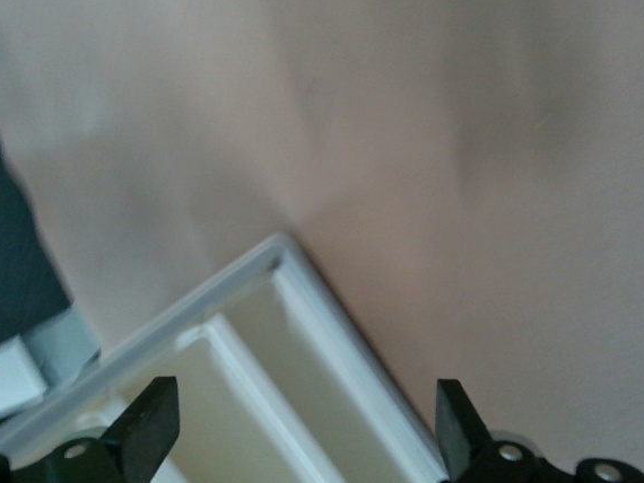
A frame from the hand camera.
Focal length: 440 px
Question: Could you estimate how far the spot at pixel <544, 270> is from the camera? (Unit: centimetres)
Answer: 22.7 cm

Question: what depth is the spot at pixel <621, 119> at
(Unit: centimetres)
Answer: 18.1 cm

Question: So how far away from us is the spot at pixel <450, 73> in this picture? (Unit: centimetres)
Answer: 21.4 cm

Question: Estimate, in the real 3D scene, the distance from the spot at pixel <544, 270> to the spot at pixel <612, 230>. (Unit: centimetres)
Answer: 3.9 cm

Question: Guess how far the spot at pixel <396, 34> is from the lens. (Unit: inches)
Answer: 8.7 in

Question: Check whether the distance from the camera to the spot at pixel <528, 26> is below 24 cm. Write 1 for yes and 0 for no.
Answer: 1

